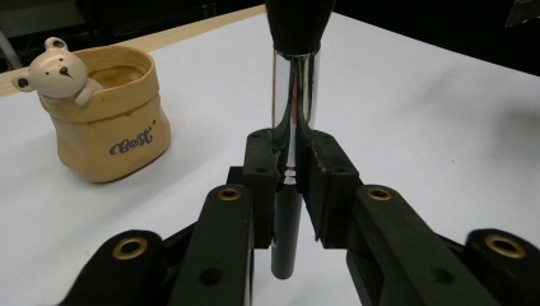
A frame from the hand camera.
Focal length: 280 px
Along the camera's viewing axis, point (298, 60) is 3in out.
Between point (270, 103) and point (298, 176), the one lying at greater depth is point (270, 103).
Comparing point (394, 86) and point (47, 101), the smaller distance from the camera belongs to point (47, 101).
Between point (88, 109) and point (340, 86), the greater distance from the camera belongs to point (340, 86).
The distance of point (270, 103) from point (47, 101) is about 8in.
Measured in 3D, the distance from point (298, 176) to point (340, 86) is 11in.
